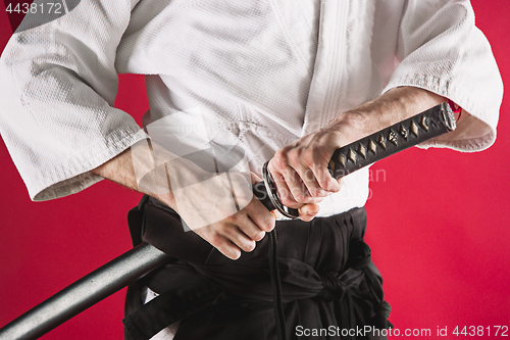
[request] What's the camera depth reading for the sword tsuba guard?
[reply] approx. 72.6 cm
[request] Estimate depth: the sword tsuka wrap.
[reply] approx. 65.0 cm
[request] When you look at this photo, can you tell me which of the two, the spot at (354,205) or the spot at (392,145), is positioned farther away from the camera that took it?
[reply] the spot at (354,205)
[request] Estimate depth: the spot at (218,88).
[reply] approx. 87.9 cm
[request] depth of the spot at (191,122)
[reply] approx. 91.8 cm
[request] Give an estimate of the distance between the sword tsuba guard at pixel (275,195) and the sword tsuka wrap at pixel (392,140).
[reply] approx. 17.6 cm
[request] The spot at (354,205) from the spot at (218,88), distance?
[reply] approx. 36.8 cm
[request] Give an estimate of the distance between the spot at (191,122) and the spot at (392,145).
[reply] approx. 39.2 cm
